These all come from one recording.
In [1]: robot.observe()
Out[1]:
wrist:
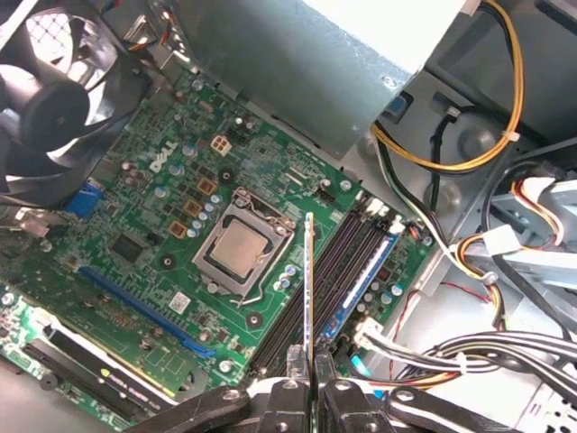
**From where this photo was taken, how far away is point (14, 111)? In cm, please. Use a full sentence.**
From the viewpoint of this photo, point (14, 111) is 14.4 centimetres away.

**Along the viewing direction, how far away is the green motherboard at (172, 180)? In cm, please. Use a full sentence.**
The green motherboard at (172, 180) lies at roughly 26.0 centimetres from the camera.

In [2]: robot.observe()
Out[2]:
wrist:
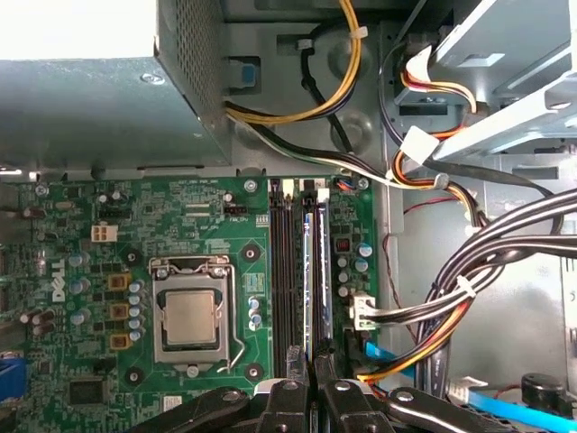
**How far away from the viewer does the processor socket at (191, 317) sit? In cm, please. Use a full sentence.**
The processor socket at (191, 317) is at a depth of 22.0 centimetres.

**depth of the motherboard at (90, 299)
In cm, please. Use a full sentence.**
The motherboard at (90, 299) has a depth from the camera of 22.4 centimetres.

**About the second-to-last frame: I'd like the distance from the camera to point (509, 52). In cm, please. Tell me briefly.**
Looking through the camera, point (509, 52) is about 19.8 centimetres away.

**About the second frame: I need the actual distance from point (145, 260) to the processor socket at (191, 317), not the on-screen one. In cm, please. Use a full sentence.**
In the real scene, point (145, 260) and the processor socket at (191, 317) are separated by 4.6 centimetres, point to point.

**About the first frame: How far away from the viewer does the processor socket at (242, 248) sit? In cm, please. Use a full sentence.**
The range from the camera to the processor socket at (242, 248) is 25.4 centimetres.

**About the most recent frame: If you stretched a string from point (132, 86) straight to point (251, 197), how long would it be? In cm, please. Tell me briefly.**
Point (132, 86) and point (251, 197) sit about 12.9 centimetres from each other.

